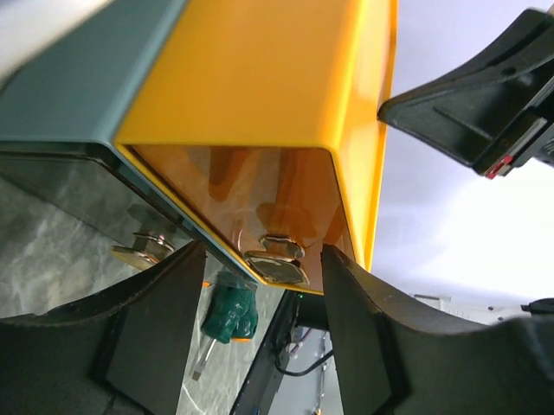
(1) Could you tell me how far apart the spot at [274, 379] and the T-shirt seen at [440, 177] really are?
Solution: no T-shirt in view
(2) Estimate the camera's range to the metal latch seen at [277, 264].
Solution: approx. 16.4 centimetres
